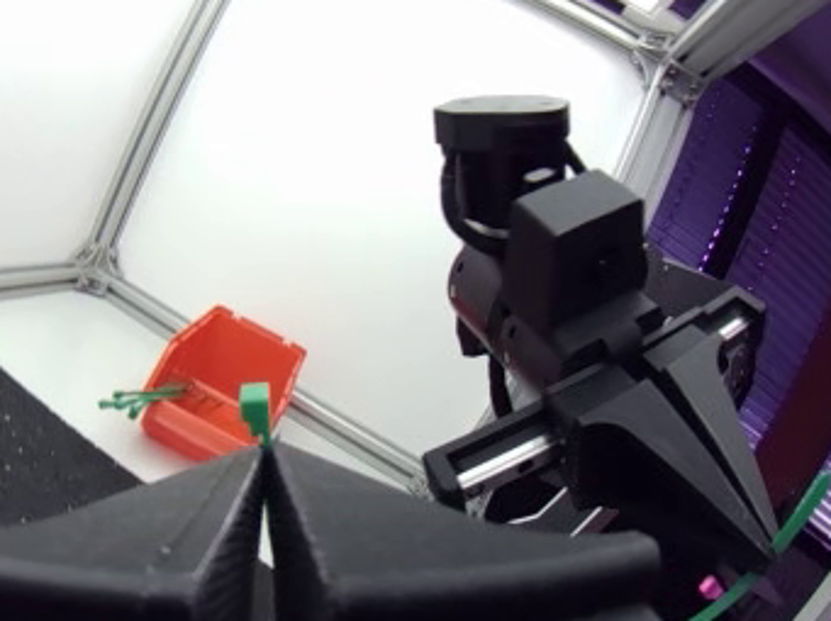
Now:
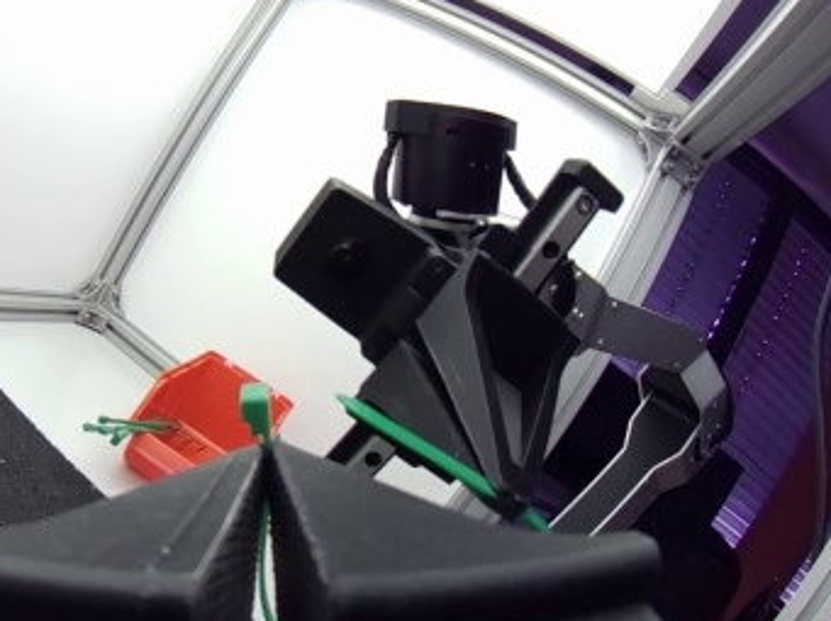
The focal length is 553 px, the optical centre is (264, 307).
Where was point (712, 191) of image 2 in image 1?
[706, 104]
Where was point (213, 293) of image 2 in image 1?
[212, 246]
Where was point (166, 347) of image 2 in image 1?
[172, 304]
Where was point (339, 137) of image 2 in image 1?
[326, 75]
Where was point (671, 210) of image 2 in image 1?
[672, 130]
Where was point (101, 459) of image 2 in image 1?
[119, 433]
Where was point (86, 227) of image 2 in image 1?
[75, 194]
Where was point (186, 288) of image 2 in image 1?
[184, 243]
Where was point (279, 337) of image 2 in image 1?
[283, 284]
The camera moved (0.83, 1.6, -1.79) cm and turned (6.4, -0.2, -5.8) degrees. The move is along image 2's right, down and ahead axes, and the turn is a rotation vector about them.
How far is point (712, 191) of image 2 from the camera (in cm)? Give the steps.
Same point in image 1: (706, 104)
Lens distortion: too large to triangulate
Estimated depth ≈ 202.1 cm
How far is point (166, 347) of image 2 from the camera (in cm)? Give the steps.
Same point in image 1: (172, 304)
Lens distortion: small
Corrected for the turn = (172, 304) rotated by (-6.4, 0.2, 5.8) degrees = (171, 357)
Parallax in y = 357 - 347 = 10 px
Pixels from centre = 357 - 307 = 50 px
Depth = (focal length × move down - pixels from centre × move ahead) / parallax = (553 × 1.6 - 50 × (-1.79)) / 10 = (884.8 - (-89.5)) / 10 = 974.3 / 10 = 97.4 cm
